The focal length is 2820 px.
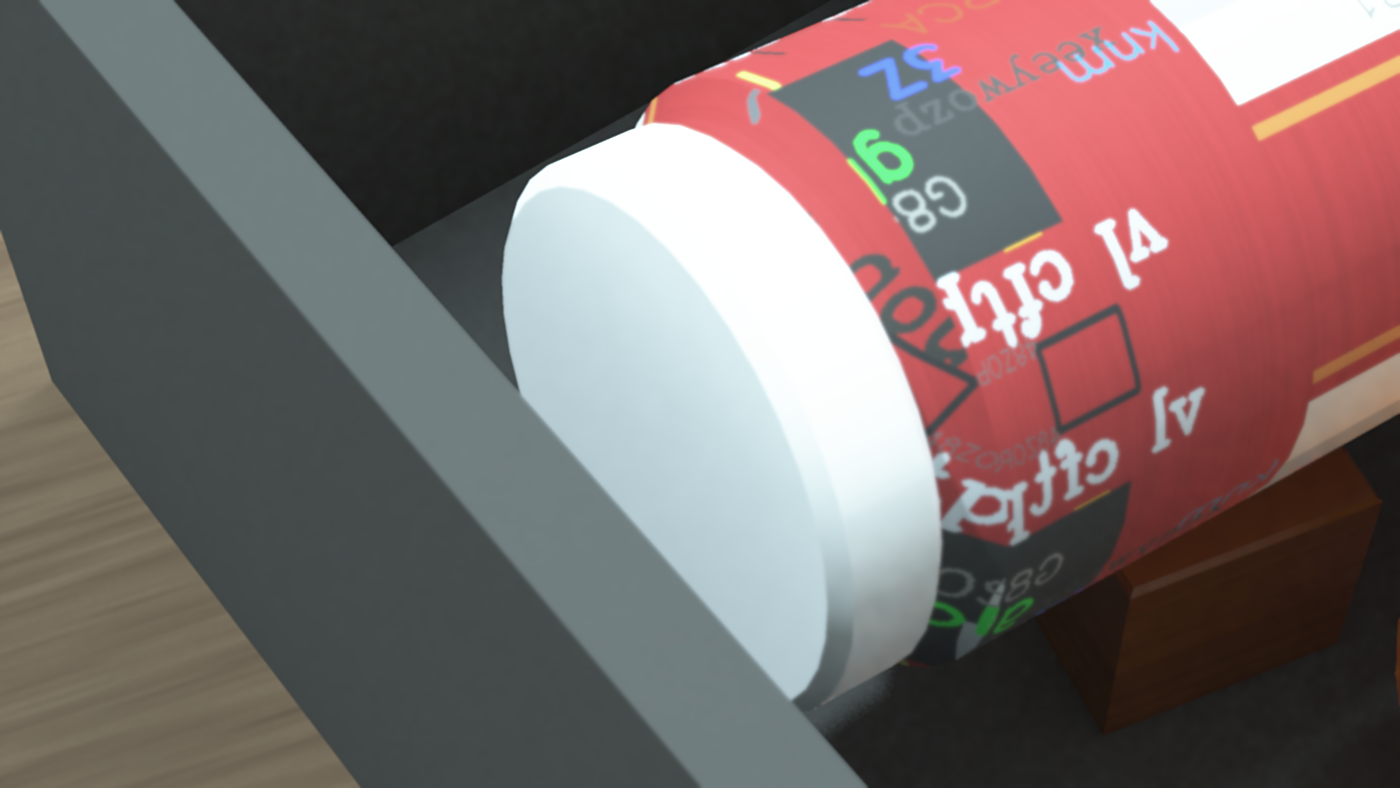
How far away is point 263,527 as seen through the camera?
34.8 cm

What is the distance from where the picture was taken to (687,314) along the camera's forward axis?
28.8cm

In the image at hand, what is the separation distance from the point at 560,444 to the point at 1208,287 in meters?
0.075

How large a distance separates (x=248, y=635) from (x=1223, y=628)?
0.134 meters

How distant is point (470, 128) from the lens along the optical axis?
427 mm

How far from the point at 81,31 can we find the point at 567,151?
15.1 centimetres

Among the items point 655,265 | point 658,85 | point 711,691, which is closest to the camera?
point 711,691

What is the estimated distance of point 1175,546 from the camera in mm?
356

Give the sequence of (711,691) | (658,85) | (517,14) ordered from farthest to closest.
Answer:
(658,85) → (517,14) → (711,691)

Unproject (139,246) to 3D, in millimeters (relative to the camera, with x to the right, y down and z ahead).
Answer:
(-65, -17, 325)

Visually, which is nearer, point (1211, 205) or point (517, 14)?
point (1211, 205)

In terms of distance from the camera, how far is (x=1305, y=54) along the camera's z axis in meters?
0.308

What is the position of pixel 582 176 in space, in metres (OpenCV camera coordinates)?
(-0.012, -0.023, 0.297)

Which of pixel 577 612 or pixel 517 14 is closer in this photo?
pixel 577 612

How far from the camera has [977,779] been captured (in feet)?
1.240

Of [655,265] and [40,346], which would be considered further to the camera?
[40,346]

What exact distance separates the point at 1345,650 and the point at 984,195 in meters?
0.129

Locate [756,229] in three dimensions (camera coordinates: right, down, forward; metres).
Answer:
(0.006, -0.017, 0.285)

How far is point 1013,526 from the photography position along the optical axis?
292 mm

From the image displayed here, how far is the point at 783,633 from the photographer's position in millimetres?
299

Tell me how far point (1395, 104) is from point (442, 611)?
118 millimetres

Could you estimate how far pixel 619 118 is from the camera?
449 millimetres

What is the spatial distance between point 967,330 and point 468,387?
0.168ft
